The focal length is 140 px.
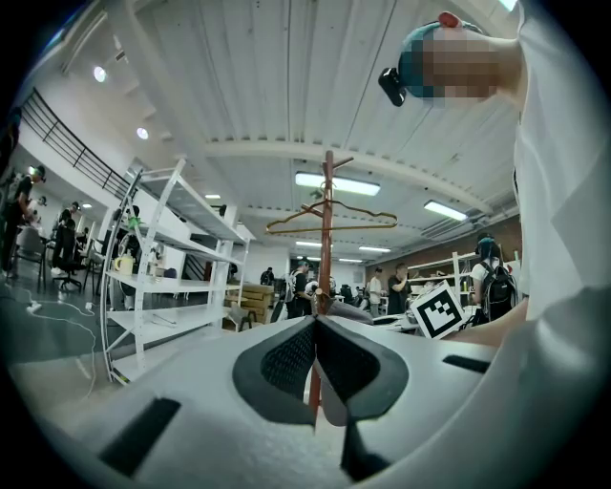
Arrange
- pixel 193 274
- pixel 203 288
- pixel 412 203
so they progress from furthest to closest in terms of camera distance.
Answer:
pixel 193 274 > pixel 412 203 > pixel 203 288

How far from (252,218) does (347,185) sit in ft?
8.976

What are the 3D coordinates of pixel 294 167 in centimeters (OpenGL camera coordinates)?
(-21.1, 120.7, -210.5)

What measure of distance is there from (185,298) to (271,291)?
253.4 centimetres

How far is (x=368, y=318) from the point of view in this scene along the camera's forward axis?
0.835ft

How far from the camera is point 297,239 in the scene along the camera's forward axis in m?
4.656

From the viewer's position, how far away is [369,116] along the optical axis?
1.181 meters

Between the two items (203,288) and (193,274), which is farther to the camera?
(193,274)

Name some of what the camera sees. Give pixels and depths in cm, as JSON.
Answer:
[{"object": "rack", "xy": [326, 229], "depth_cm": 42.8}]

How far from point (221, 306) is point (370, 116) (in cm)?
360.0

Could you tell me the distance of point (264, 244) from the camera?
5.311 metres

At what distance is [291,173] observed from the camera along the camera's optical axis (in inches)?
87.85

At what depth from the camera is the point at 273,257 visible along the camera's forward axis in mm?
5238

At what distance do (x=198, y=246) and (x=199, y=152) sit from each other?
4.476 feet

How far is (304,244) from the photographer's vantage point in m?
4.910

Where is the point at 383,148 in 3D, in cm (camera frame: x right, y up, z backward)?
(98.4, 125.5, -155.9)

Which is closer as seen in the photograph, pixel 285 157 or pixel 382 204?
pixel 285 157

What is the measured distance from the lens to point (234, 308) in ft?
6.243
